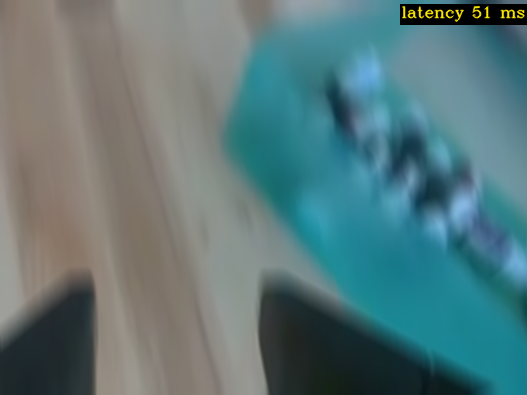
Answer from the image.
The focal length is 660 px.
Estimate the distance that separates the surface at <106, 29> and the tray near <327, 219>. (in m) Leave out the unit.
0.171

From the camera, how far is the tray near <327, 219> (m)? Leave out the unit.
0.327

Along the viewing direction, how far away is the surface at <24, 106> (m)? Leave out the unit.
0.316

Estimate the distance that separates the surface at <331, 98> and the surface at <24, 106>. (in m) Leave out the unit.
0.190

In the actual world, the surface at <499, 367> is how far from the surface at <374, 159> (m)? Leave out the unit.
0.139

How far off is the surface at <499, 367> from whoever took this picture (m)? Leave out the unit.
0.295

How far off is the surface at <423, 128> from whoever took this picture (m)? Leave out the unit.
0.444

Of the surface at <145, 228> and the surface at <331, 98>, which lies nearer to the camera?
surface at <145, 228>

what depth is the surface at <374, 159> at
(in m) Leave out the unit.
0.395

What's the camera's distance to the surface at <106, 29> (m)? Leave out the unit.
0.379

